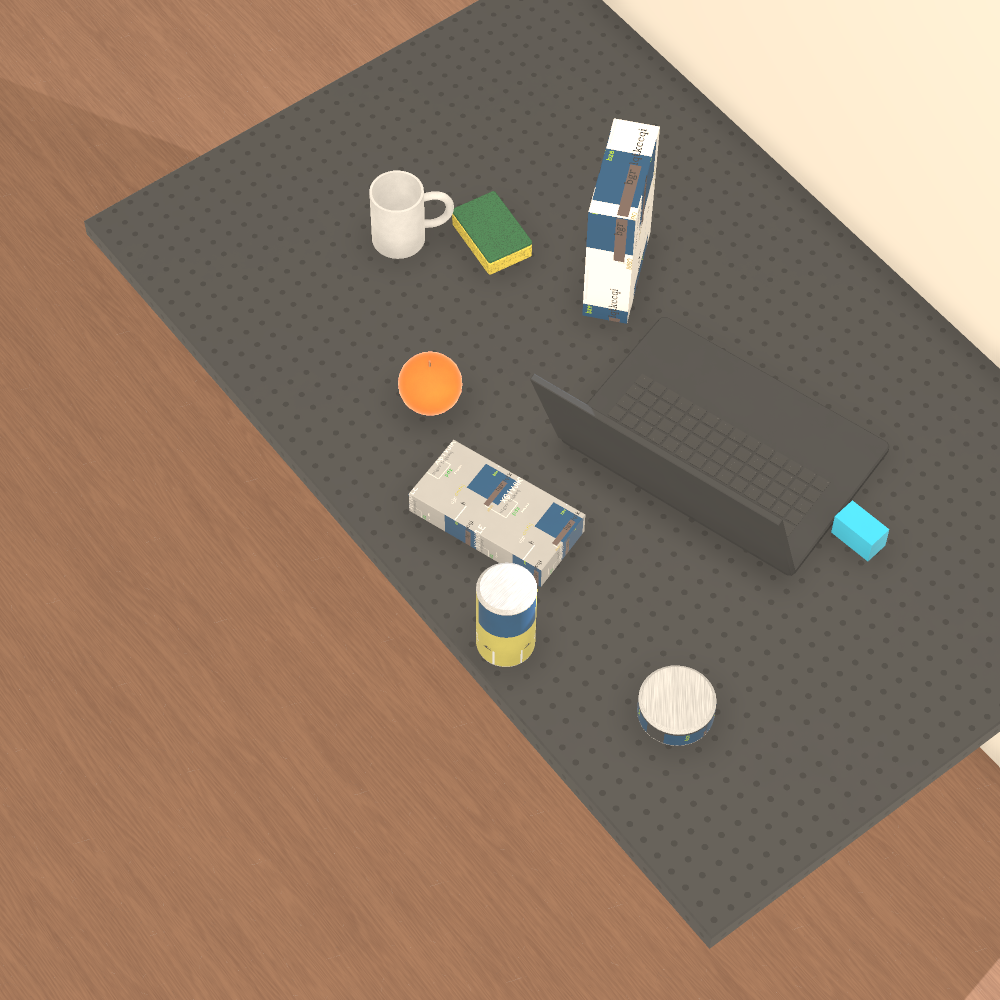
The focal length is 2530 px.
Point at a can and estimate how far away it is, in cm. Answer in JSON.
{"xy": [676, 705], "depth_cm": 274.1}
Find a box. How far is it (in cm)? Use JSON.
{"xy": [496, 511], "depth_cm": 287.1}
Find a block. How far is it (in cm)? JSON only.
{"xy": [860, 530], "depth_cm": 286.5}
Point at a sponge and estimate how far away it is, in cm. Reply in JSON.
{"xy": [492, 232], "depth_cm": 310.2}
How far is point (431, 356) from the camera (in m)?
2.952
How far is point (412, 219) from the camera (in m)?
3.061
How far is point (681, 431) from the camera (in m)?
2.963
